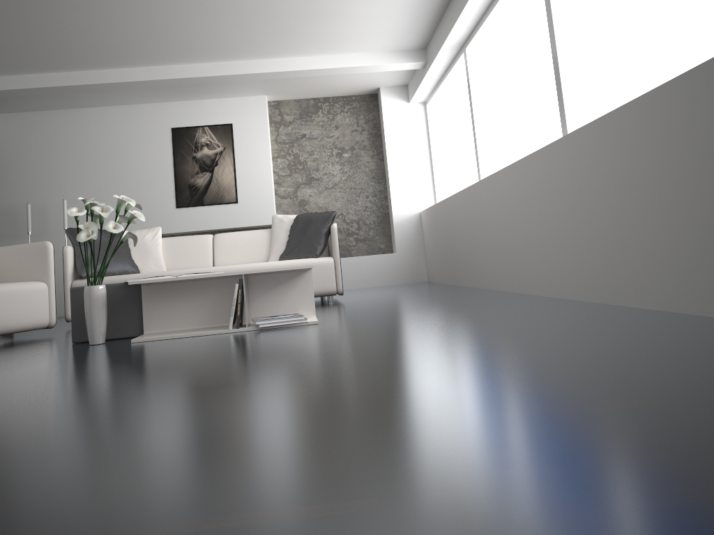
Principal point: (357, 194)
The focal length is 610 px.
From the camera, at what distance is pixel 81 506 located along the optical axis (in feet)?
2.79

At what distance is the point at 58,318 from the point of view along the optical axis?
6.77 m

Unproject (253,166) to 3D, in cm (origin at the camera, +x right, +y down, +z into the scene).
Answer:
(-128, -33, 759)

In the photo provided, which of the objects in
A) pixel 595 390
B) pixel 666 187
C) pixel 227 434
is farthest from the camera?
pixel 666 187

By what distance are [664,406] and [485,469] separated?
43 centimetres

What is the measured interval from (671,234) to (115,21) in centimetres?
458

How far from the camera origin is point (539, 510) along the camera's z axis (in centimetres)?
70

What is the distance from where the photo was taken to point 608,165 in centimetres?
280

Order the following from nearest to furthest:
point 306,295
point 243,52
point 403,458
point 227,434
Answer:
point 403,458 → point 227,434 → point 306,295 → point 243,52

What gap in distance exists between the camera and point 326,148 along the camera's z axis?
7965 mm

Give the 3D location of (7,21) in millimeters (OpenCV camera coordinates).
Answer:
(-2828, -1398, 4966)

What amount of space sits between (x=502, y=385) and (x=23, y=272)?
158 inches

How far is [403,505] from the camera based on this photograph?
2.47 ft

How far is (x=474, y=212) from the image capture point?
5158mm

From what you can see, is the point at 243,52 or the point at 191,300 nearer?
the point at 191,300

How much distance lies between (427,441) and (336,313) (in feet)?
9.45

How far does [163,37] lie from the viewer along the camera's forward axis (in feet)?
18.3

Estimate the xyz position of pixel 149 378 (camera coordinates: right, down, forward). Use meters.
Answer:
(-0.65, 0.58, 1.94)

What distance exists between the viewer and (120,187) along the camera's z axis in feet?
24.5

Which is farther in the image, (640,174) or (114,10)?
(114,10)

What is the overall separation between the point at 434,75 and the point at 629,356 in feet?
17.8

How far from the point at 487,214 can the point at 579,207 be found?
1652 millimetres

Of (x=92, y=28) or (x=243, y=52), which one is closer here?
(x=92, y=28)
